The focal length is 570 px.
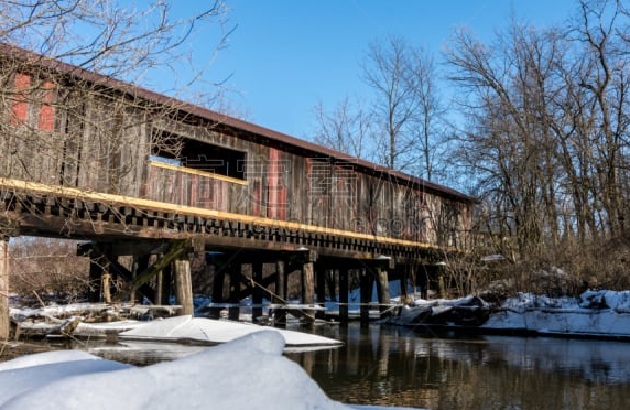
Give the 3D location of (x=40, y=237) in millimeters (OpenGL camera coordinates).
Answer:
(-5832, -688, -11927)

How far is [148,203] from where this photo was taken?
1119cm

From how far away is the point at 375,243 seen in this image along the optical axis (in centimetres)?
1719

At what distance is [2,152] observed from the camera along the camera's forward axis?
3.79 meters

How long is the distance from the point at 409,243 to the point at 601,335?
7.22 metres

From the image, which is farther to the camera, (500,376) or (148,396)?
(500,376)

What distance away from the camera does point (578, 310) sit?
1312cm

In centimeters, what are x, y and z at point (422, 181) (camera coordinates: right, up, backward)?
(369, 82, -1974)

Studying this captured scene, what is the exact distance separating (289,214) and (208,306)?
3437 mm

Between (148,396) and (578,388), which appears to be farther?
(578,388)

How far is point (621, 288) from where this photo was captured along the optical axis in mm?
14142

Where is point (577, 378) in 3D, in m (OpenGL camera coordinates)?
(3.08, -2.03, -6.81)

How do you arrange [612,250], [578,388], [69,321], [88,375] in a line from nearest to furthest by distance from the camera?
[88,375] < [578,388] < [69,321] < [612,250]

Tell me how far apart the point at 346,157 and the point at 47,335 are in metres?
9.13

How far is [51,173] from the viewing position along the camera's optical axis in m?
4.17

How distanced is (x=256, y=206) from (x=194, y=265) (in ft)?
50.2

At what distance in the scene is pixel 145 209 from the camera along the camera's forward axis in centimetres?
1099

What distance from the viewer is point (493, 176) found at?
73.3 ft

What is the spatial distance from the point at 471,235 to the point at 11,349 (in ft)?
50.7

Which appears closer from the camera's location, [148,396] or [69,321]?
[148,396]

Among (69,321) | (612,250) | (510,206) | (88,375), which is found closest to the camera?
(88,375)

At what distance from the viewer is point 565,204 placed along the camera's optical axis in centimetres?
2444

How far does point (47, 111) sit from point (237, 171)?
20.4 ft
